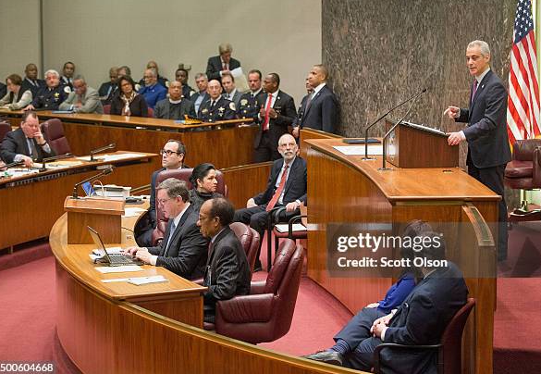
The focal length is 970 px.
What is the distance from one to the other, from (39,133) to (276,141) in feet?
9.46

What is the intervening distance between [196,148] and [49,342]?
204 inches

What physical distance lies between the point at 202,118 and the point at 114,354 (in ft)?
24.3

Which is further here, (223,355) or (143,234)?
(143,234)

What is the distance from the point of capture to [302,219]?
8.40 metres

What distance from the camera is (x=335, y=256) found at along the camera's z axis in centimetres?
737

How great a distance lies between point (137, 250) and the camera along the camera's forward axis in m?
5.92

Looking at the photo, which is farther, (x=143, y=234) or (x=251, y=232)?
(x=143, y=234)

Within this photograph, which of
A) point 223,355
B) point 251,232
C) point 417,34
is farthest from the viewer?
point 417,34

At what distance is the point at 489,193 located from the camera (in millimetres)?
5299

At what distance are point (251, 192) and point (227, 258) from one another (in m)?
5.53

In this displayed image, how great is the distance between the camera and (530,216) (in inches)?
353

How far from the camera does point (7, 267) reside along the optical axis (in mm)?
8819

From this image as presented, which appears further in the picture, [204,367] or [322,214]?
[322,214]

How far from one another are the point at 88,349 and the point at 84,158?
5.06 metres

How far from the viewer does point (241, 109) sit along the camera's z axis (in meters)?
12.3

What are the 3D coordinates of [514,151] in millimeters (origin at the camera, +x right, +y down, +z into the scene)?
(2305, -336, 9151)

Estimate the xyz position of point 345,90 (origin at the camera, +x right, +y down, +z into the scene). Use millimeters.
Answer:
(793, -1023, 10267)

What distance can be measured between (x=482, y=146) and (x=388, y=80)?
3103 mm

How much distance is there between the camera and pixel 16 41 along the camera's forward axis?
1811 centimetres

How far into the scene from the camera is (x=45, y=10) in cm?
1849

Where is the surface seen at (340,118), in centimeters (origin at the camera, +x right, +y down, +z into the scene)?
(75, -74, 1042)

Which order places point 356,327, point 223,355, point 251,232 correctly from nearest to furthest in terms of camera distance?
point 223,355
point 356,327
point 251,232
